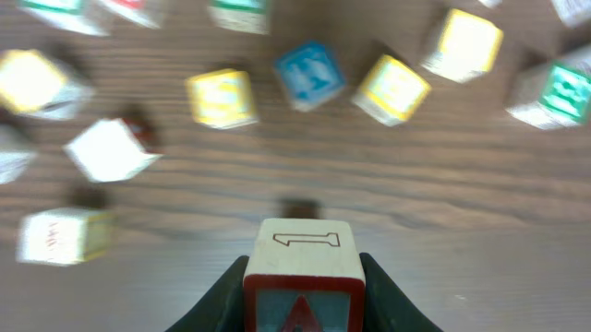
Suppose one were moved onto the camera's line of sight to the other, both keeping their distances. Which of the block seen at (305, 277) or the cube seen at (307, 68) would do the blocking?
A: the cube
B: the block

B

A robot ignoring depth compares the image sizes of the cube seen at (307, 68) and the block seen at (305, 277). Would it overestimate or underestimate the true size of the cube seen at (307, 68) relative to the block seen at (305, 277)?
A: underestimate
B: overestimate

A

